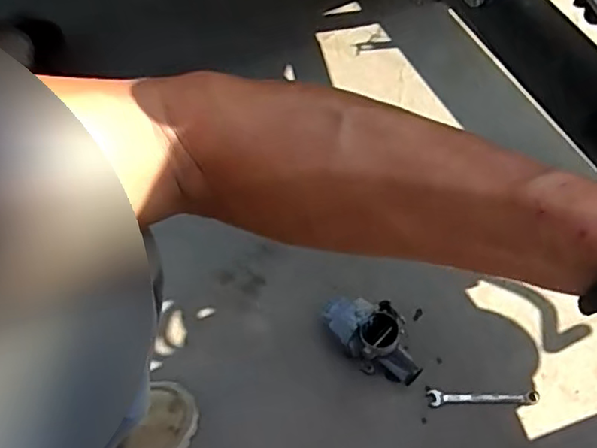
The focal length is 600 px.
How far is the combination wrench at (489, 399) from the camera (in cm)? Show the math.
Edge pixels: (425, 396), (539, 400)
Actual size across the line of sight ≈ 13.7 cm
Size in pixels = √((539 − 425)² + (400 − 396)²) = 114 px
Depth = focal length × actual size ÷ size in pixels = 600 × 13.7 ÷ 114 = 72.1 cm
